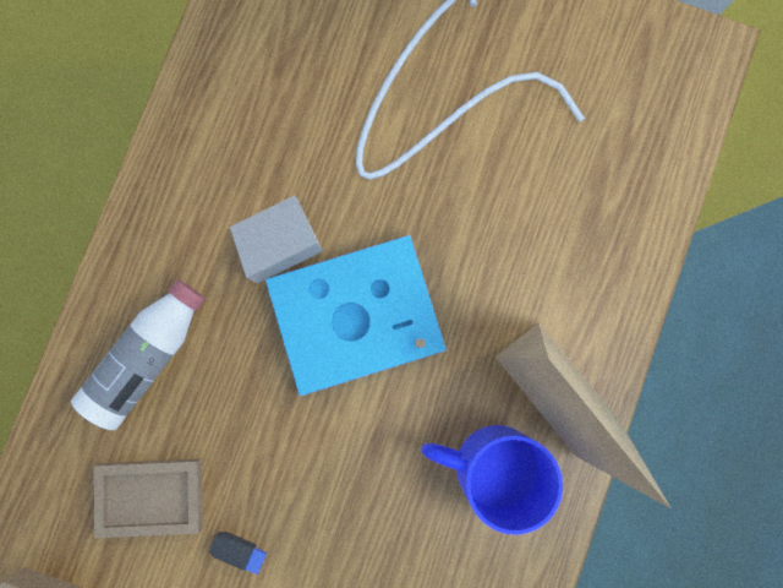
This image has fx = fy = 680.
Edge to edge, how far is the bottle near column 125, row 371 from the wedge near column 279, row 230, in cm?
4

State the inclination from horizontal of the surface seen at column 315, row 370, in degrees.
0

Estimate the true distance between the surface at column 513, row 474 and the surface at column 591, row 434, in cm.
16

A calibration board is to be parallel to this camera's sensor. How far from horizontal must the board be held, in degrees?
5

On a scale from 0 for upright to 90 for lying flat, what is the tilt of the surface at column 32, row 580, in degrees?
0

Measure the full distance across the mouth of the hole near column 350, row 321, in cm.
3

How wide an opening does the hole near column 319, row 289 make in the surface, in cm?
2

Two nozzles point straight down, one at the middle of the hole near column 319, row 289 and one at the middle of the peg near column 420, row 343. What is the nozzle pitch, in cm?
10

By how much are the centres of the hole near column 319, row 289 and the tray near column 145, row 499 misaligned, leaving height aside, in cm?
24

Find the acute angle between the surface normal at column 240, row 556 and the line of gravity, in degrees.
1

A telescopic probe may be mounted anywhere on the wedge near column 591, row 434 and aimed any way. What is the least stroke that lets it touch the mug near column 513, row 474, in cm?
2

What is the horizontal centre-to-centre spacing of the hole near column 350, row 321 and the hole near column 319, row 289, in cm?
4

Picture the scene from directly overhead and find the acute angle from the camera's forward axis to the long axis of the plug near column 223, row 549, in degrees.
68

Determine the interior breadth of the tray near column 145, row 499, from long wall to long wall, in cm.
4

